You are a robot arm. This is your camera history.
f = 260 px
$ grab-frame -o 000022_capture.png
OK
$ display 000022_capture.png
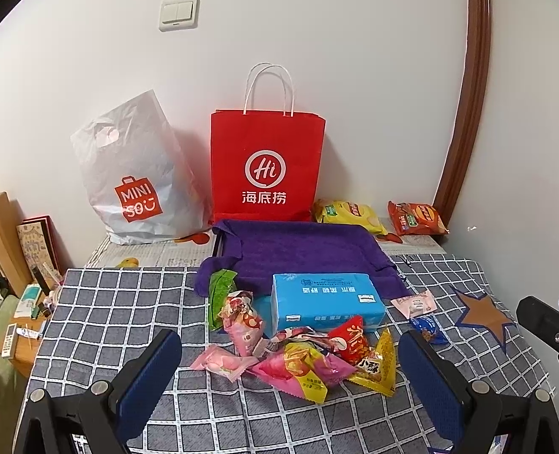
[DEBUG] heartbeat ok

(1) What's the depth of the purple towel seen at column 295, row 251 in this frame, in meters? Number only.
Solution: 0.543
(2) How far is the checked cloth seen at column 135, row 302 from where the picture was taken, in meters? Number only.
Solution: 0.375
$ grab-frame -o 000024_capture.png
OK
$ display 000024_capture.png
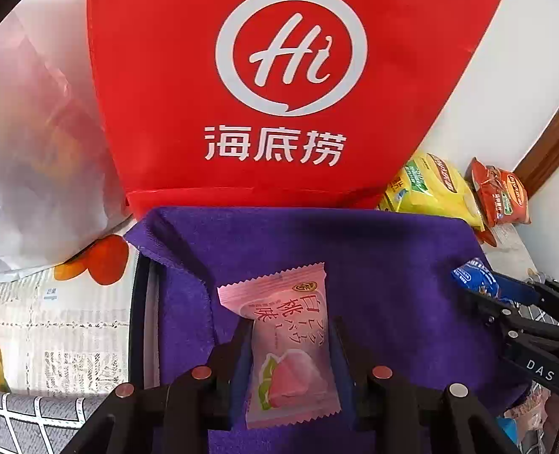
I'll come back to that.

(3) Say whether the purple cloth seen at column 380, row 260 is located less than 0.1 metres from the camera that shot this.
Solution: No.
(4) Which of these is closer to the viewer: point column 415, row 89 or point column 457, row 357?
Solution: point column 415, row 89
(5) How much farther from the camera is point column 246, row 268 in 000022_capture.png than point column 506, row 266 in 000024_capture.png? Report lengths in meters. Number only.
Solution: 0.203
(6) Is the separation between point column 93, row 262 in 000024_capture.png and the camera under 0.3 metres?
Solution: Yes.
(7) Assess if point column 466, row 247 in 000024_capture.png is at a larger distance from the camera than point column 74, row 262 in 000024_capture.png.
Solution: Yes.
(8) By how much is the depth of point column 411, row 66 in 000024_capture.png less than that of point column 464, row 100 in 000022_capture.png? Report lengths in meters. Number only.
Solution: 0.445
